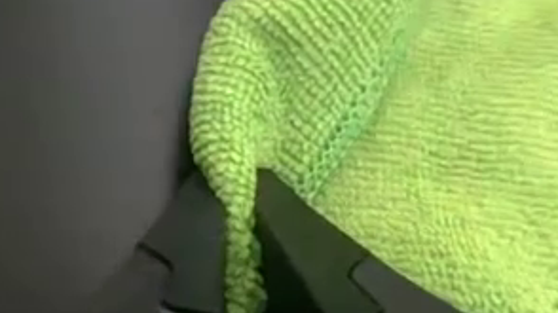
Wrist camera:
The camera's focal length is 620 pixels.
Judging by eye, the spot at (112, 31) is 119 millimetres from the camera.
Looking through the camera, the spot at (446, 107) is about 130 millimetres away.
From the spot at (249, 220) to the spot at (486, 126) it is 62 millimetres.
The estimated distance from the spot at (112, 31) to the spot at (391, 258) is 68 millimetres.
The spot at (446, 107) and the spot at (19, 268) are 87 millimetres apart.
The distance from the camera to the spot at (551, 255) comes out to 124 millimetres.
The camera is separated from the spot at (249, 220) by 90 millimetres.
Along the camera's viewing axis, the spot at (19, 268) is 101 millimetres out.
